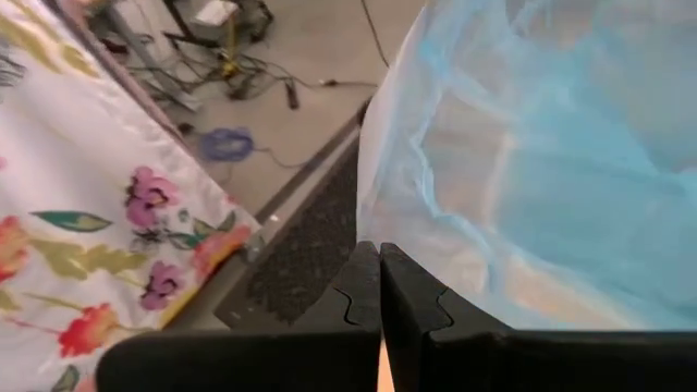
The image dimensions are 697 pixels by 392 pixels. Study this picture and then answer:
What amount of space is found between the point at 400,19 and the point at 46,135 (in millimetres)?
2163

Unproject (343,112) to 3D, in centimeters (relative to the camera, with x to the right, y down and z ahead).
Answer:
(-4.0, -47.0, 190.9)

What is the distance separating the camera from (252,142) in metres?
1.936

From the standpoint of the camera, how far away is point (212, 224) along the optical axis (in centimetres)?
114.7

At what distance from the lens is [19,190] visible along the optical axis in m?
0.730

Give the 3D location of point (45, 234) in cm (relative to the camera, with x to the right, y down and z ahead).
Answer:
(-70.1, 8.0, 80.0)

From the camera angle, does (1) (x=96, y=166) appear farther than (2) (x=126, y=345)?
Yes

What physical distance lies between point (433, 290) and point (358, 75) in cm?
214.0

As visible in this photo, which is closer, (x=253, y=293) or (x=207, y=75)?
(x=253, y=293)

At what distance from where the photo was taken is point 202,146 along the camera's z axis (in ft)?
6.578

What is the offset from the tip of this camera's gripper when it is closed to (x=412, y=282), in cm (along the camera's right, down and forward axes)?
(0.3, -0.1, -3.2)

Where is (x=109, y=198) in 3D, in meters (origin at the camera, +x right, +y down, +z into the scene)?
(-0.604, -0.002, 0.874)

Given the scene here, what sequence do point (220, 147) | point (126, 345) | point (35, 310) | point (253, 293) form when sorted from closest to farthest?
point (126, 345)
point (253, 293)
point (35, 310)
point (220, 147)

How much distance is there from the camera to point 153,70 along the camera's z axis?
7.325 feet

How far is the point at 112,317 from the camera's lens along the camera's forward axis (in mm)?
1027

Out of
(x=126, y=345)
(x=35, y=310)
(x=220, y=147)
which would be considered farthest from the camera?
(x=220, y=147)

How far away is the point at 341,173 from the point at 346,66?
4.802 ft

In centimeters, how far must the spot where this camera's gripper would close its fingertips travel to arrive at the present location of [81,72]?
85.5

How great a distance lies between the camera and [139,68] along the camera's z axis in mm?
2196

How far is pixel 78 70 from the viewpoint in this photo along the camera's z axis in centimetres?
69.7

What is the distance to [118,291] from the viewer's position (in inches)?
39.60

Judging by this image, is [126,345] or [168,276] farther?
[168,276]

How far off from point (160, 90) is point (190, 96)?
19.7cm

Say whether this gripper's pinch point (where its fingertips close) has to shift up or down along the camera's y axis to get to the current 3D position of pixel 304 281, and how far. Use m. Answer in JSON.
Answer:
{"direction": "down", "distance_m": 0.153}

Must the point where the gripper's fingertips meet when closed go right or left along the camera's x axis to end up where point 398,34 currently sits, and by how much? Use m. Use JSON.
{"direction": "right", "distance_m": 0.290}

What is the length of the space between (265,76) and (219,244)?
1.443 meters

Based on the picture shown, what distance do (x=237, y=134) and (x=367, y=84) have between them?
0.789 meters
